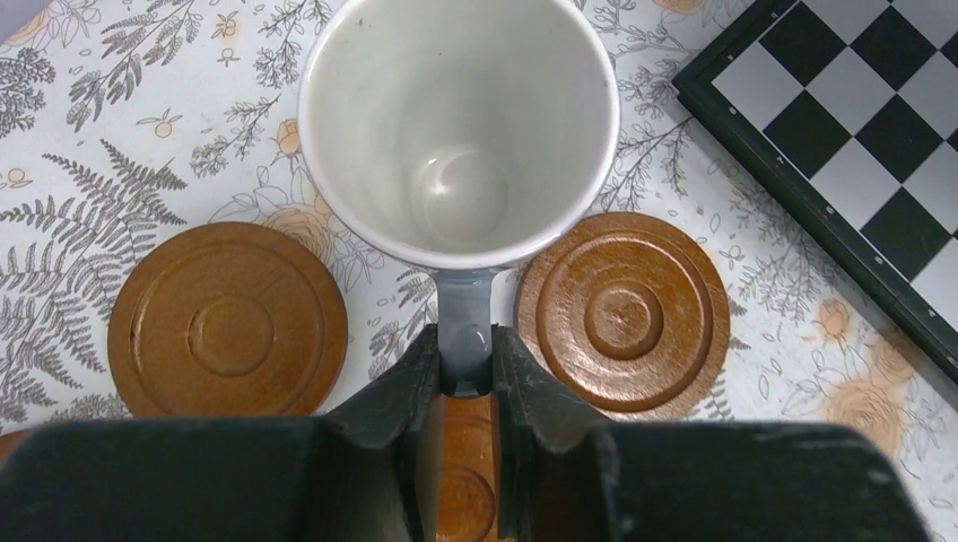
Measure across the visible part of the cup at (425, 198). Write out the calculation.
Physical size ≈ 5.6 cm
Edge pixels: (324, 198), (593, 198)
Size in the image = 593 − 324 = 269 px
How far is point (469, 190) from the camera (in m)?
0.16
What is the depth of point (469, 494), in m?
0.23
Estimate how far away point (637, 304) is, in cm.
24.7
